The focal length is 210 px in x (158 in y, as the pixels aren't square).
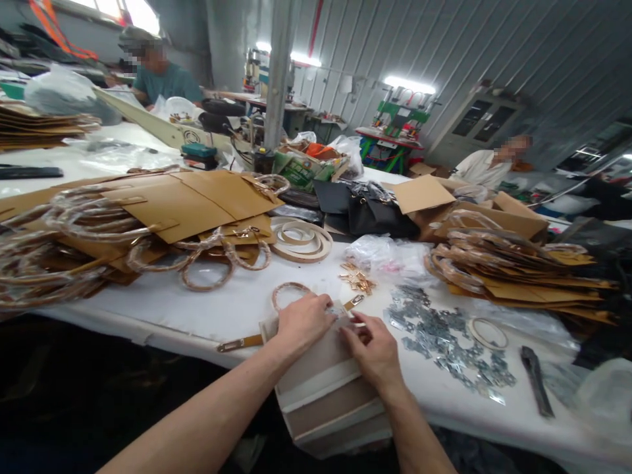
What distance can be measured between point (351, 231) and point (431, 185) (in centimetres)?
35.8

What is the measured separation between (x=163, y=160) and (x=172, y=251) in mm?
731

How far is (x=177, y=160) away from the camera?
3.040ft

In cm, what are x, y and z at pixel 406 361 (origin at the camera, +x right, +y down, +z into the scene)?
(18.2, 33.1, 40.5)

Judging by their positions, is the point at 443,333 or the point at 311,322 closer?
the point at 311,322

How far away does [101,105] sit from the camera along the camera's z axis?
1.085 m

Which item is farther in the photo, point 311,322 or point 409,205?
point 409,205

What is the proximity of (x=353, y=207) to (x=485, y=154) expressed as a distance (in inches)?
87.47

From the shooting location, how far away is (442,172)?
315.7 centimetres

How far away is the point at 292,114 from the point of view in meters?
3.906

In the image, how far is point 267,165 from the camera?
0.794 meters

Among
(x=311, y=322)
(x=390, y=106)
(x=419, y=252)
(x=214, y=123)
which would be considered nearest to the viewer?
(x=311, y=322)

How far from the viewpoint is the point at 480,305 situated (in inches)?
21.06

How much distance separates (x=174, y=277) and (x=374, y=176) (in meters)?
1.435

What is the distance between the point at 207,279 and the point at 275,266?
15.8 cm

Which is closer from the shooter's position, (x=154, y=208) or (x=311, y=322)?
(x=311, y=322)

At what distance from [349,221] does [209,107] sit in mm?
832

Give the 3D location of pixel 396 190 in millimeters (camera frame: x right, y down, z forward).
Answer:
(325, -248, 817)

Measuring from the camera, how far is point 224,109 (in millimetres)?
854

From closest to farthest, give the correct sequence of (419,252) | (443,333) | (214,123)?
(443,333) < (419,252) < (214,123)

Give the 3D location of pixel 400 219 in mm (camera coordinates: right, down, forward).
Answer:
(290, -80, 700)

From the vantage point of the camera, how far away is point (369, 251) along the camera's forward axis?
23.01 inches

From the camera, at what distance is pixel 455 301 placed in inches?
22.19
